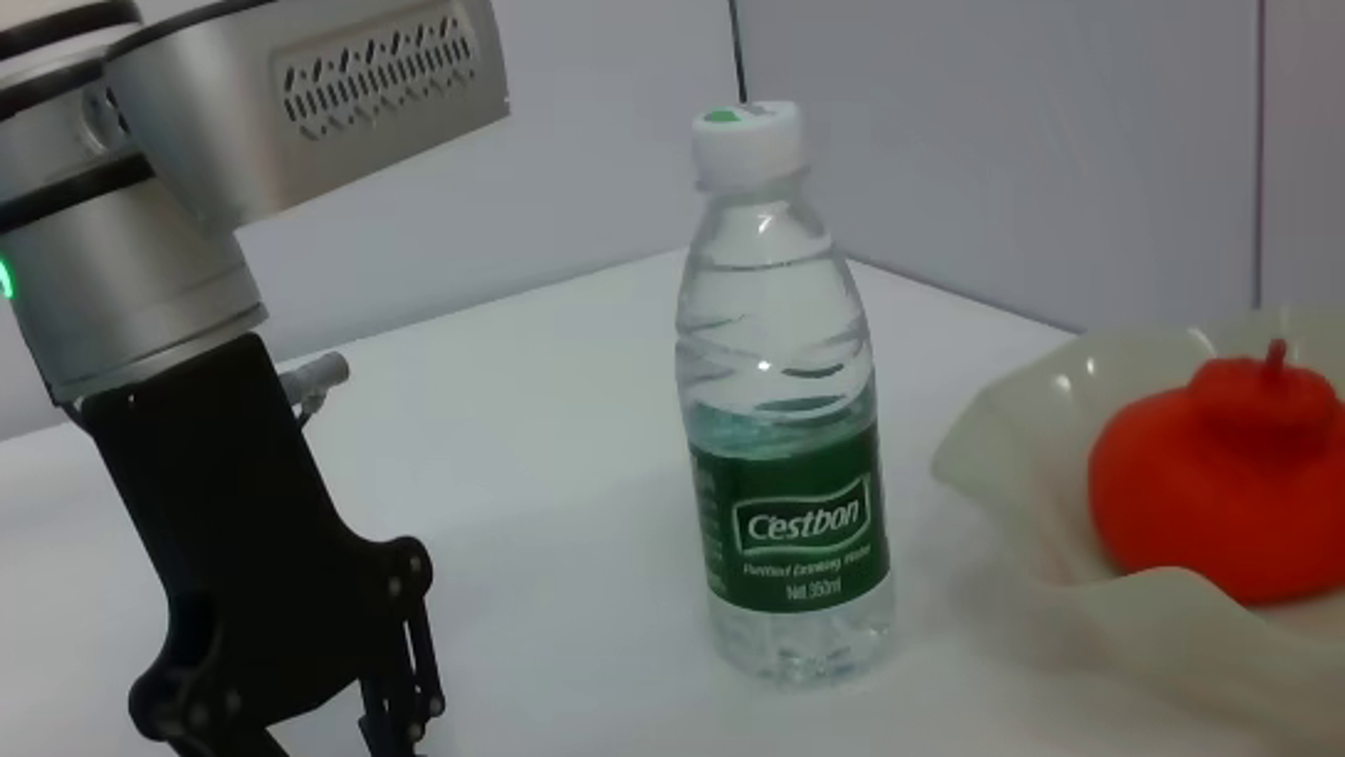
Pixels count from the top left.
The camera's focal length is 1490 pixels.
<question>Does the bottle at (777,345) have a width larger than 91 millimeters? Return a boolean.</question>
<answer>False</answer>
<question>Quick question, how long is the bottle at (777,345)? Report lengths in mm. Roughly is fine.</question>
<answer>Roughly 179 millimeters.</answer>
